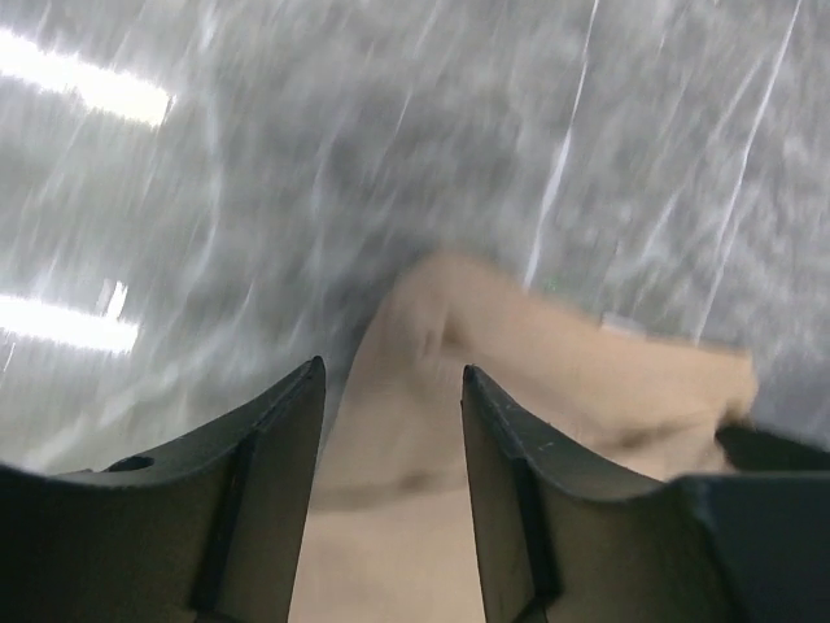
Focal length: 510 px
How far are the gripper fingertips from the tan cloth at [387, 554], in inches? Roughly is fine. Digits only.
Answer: 5
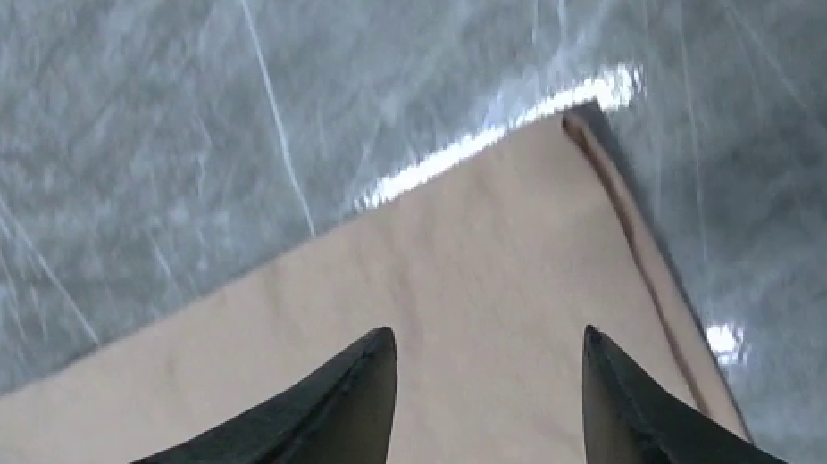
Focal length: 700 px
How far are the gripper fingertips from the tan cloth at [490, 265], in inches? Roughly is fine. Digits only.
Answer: 2
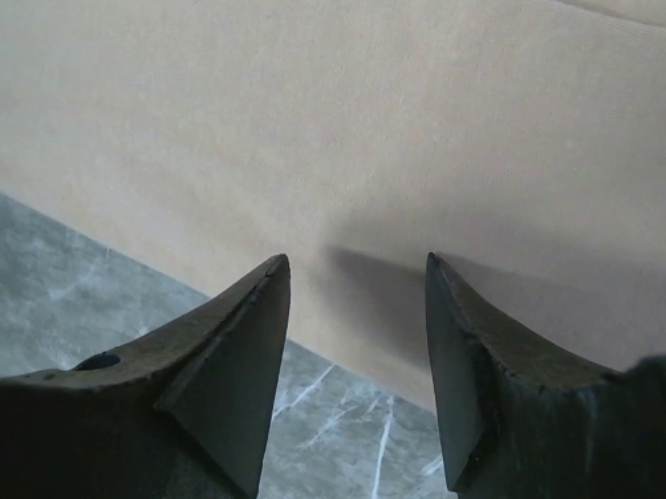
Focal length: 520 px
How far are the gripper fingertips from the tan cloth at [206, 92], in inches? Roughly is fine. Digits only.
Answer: 3
